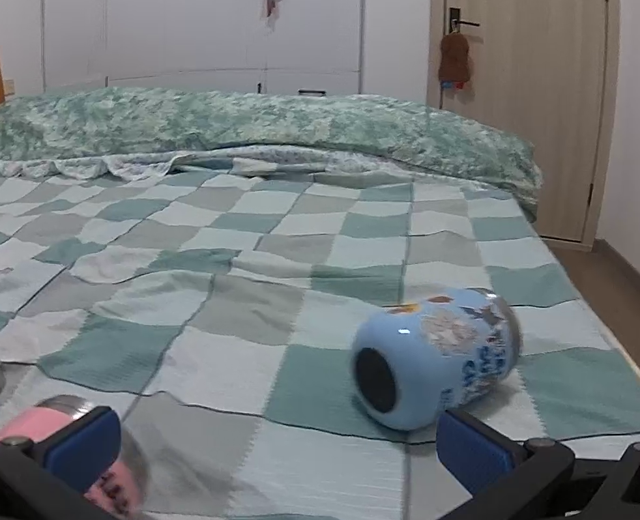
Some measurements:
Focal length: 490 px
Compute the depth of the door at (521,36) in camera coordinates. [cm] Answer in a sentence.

The distance from the camera to the door at (521,36) is 190.3 centimetres.

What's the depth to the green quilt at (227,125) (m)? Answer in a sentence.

The distance from the camera to the green quilt at (227,125) is 1.070 metres.

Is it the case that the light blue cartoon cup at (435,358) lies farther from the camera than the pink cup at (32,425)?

yes

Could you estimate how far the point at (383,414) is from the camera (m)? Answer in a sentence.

Seen from the camera, the point at (383,414) lies at a depth of 0.306 metres.

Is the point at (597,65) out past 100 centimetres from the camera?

yes

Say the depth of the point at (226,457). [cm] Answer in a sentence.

The distance from the camera to the point at (226,457) is 27.7 centimetres.

